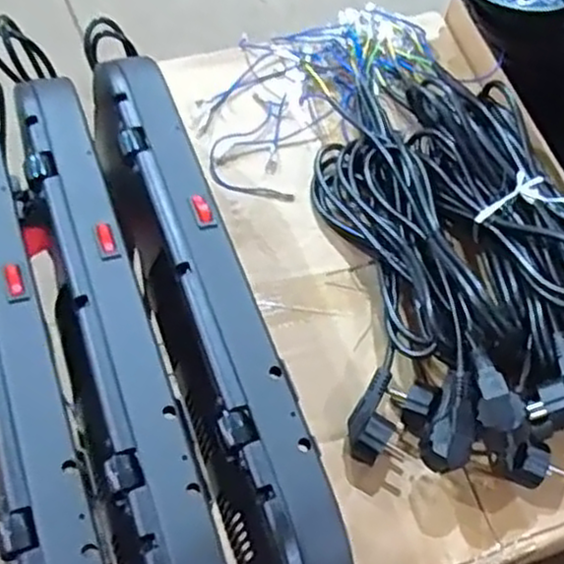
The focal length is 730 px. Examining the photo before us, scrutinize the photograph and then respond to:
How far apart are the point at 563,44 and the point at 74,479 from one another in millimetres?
575

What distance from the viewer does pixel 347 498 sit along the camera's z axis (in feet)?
1.79

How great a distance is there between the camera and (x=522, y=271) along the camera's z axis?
0.57m

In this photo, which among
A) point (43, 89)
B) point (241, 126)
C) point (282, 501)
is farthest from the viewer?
point (241, 126)

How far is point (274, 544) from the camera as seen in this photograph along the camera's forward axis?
16.52 inches

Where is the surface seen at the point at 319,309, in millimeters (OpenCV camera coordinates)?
(33, 24, 628)

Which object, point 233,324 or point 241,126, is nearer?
point 233,324

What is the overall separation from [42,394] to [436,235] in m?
0.32

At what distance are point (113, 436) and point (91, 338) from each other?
0.07 m

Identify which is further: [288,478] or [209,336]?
[209,336]

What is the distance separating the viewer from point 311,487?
1.409 feet

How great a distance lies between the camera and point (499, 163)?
59.6 cm

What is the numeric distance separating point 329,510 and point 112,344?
0.559ft

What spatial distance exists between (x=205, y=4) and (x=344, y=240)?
168.9 cm

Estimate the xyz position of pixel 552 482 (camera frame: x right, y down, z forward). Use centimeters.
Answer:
(20.8, 15.5, 54.5)

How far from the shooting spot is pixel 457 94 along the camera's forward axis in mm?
649

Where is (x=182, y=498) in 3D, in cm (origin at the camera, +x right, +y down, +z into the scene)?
(-5.7, 12.5, 42.6)

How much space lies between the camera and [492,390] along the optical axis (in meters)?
0.50

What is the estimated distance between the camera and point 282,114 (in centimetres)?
73.0

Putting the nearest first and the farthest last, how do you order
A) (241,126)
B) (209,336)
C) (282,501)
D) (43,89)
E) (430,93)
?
(282,501)
(209,336)
(43,89)
(430,93)
(241,126)

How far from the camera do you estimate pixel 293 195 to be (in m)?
0.69

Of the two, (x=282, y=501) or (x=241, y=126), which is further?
(x=241, y=126)

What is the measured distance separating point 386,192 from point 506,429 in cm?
25.1
